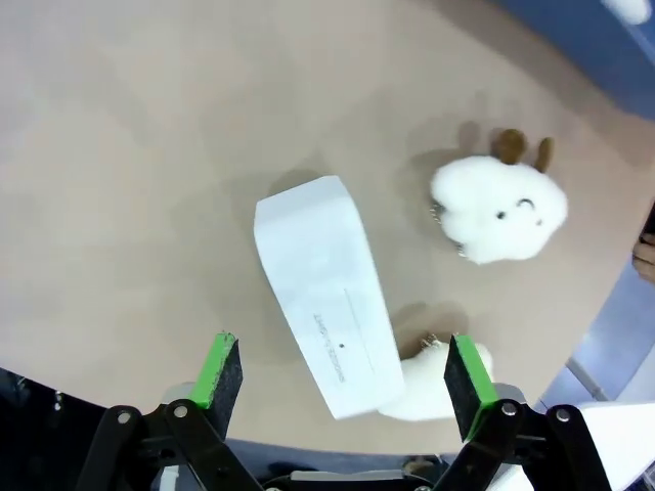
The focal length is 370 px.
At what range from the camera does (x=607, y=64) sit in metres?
0.168

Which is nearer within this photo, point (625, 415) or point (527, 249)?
point (527, 249)

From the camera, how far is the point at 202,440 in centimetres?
8.1

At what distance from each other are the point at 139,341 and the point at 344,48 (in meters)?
0.235

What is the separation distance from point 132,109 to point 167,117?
22mm

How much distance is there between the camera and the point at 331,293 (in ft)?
0.554

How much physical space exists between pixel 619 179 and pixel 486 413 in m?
0.295

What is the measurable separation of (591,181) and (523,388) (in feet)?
0.729

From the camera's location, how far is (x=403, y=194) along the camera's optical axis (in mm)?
230

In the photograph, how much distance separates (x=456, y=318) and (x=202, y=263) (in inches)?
7.65

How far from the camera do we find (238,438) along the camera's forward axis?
292 mm

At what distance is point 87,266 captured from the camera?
210mm

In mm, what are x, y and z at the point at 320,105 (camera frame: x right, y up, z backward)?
(-4, 83, -200)

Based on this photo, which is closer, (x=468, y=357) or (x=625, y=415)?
(x=468, y=357)

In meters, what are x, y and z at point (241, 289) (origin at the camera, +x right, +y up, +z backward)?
(-0.057, -0.025, -0.236)

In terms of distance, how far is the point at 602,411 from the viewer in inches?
18.22

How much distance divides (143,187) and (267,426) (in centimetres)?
21.5

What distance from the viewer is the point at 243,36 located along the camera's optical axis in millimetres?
177

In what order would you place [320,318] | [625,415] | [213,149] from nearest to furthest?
[320,318] → [213,149] → [625,415]

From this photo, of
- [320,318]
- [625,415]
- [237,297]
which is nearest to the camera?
[320,318]

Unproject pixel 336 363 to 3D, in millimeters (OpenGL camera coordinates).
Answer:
(4, -57, -185)

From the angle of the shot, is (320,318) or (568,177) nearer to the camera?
(320,318)

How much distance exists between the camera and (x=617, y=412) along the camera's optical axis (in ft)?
1.601
